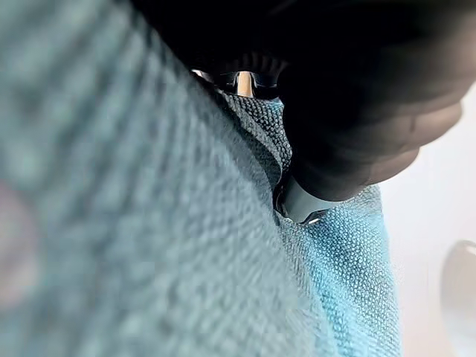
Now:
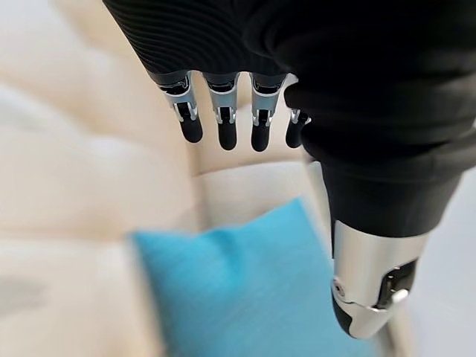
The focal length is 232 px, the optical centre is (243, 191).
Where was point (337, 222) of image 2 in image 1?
on the gripper
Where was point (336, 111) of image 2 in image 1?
on the gripper
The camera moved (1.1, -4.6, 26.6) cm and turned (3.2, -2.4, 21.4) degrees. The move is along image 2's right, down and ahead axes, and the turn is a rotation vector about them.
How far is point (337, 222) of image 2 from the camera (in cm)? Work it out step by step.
Match in image 1: it moves with the camera, so can't triangulate
Depth by eye ≈ 6.7 cm
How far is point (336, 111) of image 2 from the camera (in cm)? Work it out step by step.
Match in image 1: it moves with the camera, so can't triangulate
Depth by eye ≈ 5.3 cm
